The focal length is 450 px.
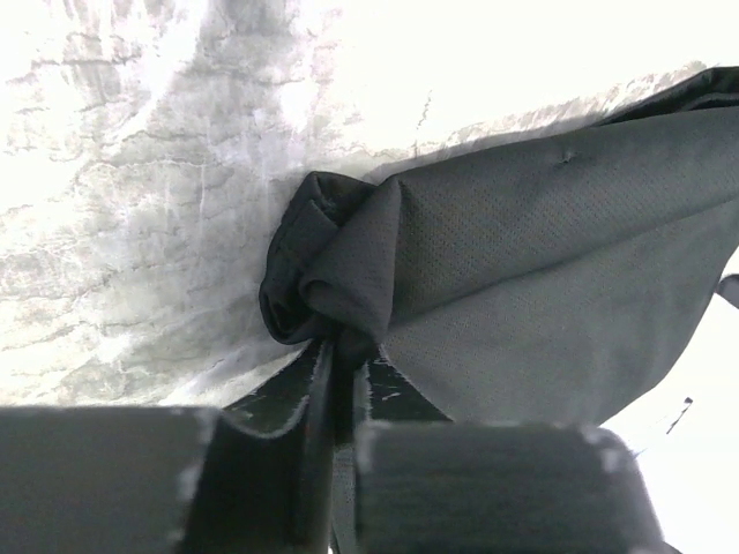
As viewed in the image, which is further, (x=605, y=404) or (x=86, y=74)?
(x=605, y=404)

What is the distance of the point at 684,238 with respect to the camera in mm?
219

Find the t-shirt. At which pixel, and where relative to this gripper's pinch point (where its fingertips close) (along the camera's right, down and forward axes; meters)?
(531, 266), offset (0.062, -0.022, 0.005)

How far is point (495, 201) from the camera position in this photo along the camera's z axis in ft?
0.440

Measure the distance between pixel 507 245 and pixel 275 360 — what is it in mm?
82

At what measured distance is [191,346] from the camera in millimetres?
126

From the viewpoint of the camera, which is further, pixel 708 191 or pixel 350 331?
pixel 708 191

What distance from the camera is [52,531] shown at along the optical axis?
0.029 meters

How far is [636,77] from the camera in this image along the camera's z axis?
0.545 feet

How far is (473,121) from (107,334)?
11.6 cm

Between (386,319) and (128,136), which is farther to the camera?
(386,319)

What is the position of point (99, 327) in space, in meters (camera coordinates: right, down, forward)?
(-0.065, 0.011, 0.108)

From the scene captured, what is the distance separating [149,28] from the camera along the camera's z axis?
0.081 metres

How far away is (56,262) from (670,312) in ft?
0.903

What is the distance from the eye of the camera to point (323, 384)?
0.301 feet

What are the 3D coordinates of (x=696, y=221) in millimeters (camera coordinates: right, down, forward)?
(161, -29, 219)

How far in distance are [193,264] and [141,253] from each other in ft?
0.041

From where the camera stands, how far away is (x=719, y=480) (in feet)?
2.125
